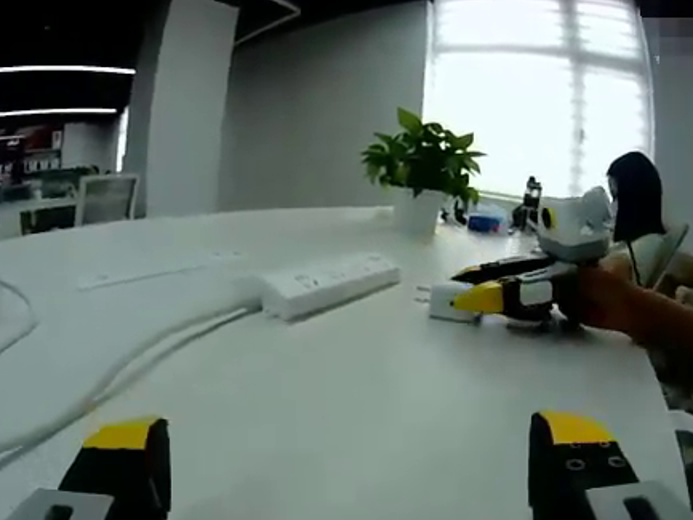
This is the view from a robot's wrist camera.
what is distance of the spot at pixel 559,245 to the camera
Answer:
Around 30.5 cm.
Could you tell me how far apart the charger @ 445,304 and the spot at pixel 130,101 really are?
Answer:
It's about 359.7 cm.
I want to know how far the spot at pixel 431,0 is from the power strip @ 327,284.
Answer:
Roughly 288.3 cm.
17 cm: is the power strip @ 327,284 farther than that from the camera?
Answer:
Yes
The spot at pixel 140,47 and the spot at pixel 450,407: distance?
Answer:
Somewhere around 380.0 cm.
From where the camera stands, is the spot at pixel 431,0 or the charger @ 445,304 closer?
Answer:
Should be the charger @ 445,304.
